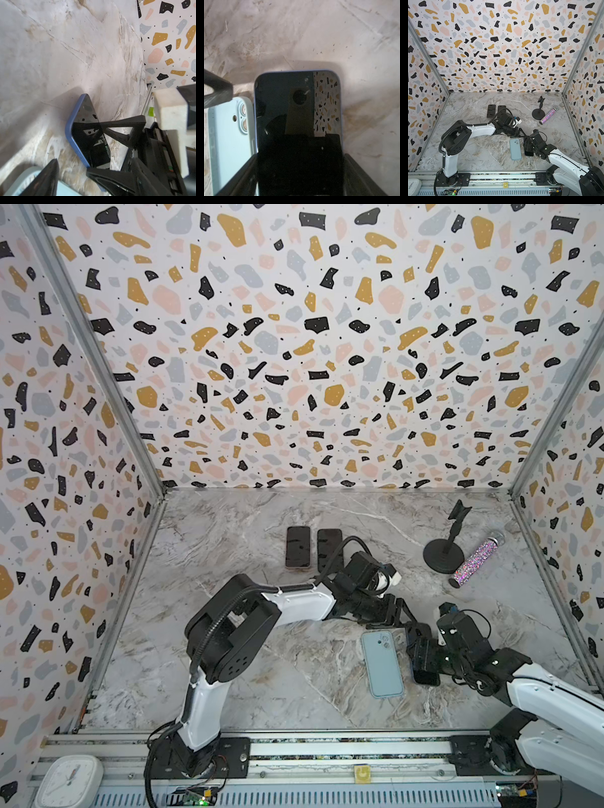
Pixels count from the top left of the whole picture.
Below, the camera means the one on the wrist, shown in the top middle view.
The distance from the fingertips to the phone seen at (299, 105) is 4.5 centimeters.
